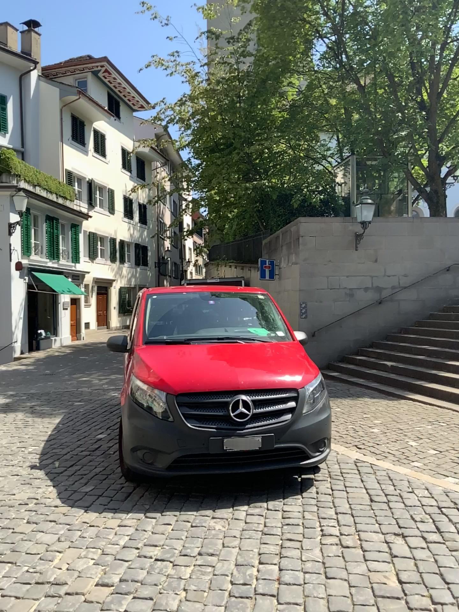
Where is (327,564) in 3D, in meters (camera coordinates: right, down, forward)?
(0.57, 1.54, 3.01)

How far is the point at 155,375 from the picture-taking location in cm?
423

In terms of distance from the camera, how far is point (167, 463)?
4.31 m

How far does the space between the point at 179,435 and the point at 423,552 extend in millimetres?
1916

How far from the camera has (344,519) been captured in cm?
362

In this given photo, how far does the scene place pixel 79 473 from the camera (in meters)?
4.62

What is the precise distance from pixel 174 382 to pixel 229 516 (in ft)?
3.60

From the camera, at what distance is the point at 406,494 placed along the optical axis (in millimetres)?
4070

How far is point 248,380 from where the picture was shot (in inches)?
161

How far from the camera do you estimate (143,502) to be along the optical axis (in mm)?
4086

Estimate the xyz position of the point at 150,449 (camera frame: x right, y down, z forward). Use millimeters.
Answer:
(-675, 1227, 4301)

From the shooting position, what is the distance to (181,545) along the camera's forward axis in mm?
3281

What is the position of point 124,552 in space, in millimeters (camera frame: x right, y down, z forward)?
(-662, 1547, 3174)

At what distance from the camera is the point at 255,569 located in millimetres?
2973
